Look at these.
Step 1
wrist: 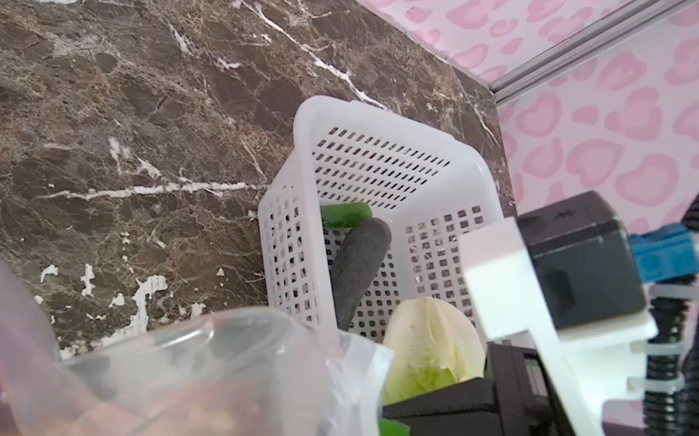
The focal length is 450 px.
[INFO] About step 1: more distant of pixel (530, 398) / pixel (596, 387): pixel (530, 398)
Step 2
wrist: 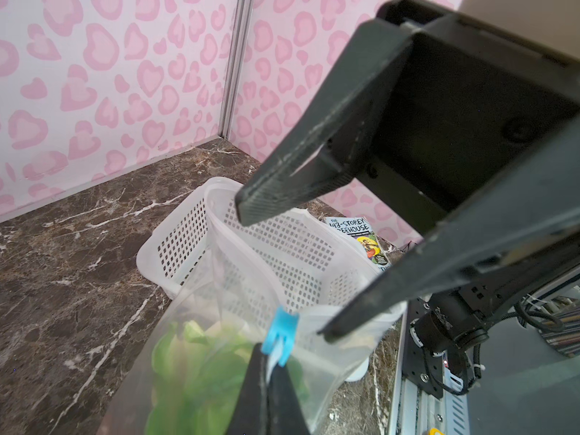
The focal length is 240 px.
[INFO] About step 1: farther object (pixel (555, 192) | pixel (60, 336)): pixel (555, 192)
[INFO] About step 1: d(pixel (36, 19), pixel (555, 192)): 0.785 metres
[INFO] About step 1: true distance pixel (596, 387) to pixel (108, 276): 0.271 metres
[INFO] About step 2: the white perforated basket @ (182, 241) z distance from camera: 0.422 metres
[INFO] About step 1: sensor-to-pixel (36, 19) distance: 0.301 metres
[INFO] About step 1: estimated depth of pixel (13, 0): 0.293 metres
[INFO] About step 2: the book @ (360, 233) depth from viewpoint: 0.676 metres
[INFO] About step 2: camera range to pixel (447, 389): 0.470 metres
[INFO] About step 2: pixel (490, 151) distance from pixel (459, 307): 0.428 metres
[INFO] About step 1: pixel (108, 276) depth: 0.284 metres
